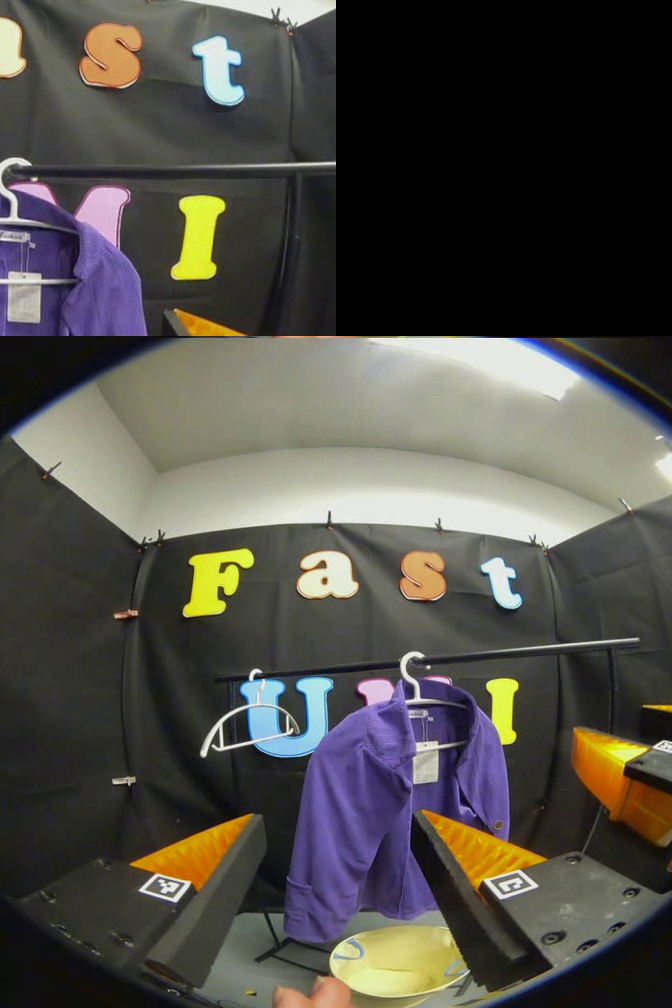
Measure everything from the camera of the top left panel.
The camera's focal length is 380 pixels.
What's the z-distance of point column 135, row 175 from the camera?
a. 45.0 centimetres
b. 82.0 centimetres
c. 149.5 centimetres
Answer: a
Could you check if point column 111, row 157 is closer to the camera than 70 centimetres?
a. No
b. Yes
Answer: a
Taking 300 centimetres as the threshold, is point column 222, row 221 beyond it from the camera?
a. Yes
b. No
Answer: b
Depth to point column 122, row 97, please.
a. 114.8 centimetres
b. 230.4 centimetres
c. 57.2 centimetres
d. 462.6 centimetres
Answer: a
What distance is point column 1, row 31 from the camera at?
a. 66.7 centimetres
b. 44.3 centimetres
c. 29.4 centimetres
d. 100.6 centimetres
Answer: d
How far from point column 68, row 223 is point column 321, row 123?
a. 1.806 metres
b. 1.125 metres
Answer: b
